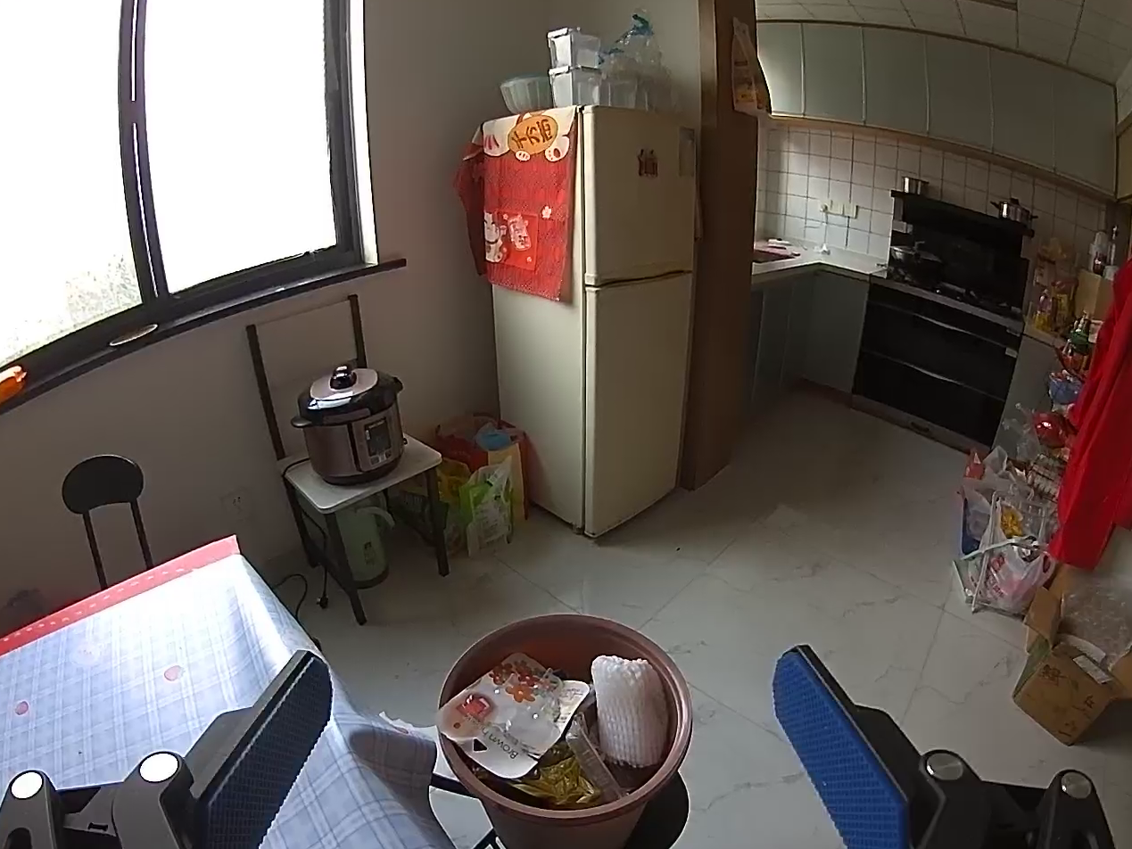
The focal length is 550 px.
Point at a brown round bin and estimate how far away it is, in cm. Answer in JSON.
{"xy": [567, 841], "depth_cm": 47.9}
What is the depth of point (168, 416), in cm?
125.2
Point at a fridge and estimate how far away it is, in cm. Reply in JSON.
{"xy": [592, 366], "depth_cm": 152.1}
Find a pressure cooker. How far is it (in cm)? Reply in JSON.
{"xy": [350, 419], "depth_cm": 128.2}
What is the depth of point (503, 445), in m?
1.830
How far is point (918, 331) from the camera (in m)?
2.314
